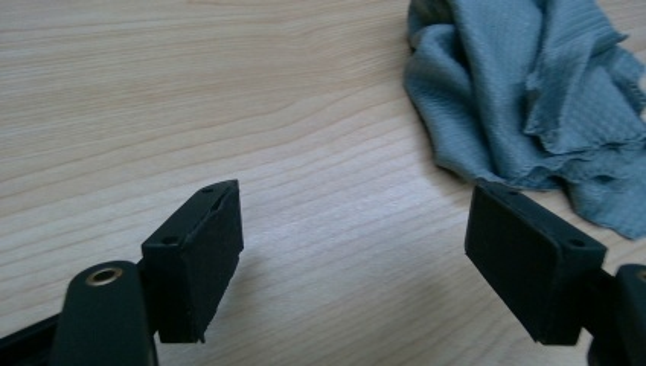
the point at [401, 95] depth estimate: 16.0 centimetres
the point at [203, 240] observed depth: 7.1 centimetres
lens-to-point at [547, 170] distance: 12.7 centimetres
the point at [206, 89]/the point at [538, 253] closer to camera: The point at [538, 253]
